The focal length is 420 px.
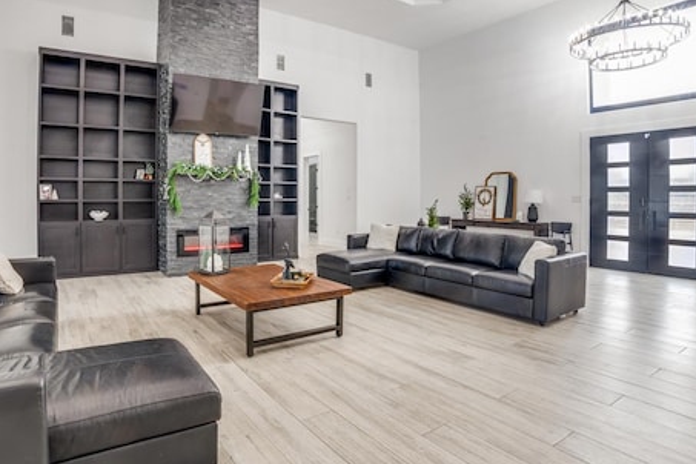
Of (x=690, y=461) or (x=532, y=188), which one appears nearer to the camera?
(x=690, y=461)

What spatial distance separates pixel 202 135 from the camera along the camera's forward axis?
241 inches

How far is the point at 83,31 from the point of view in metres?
5.55

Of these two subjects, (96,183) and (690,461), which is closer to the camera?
(690,461)

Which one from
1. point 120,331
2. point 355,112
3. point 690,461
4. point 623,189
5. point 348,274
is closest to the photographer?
point 690,461

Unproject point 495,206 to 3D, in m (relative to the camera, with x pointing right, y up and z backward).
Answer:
(2.81, 0.53, -8.66)

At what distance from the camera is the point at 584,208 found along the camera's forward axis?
7.60m

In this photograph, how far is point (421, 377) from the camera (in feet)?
10.0

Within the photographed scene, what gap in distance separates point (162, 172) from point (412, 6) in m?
5.32

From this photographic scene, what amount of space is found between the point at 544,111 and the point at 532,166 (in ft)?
3.31

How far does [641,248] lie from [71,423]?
7839 millimetres

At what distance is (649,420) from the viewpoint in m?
2.66

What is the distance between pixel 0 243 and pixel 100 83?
8.71 ft

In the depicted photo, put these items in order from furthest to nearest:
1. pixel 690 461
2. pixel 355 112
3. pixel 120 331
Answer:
pixel 355 112, pixel 120 331, pixel 690 461

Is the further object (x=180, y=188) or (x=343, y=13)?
(x=343, y=13)

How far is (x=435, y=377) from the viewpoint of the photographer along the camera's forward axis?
121 inches

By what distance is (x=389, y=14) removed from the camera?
25.8ft

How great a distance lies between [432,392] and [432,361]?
0.51 meters

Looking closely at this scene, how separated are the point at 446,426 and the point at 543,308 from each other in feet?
7.30

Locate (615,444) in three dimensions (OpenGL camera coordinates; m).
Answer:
(1.31, -1.05, -2.39)

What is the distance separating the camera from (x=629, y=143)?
7.09 meters

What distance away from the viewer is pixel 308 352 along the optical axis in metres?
3.39

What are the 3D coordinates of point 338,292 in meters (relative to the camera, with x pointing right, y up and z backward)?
(-0.10, -0.50, -3.63)
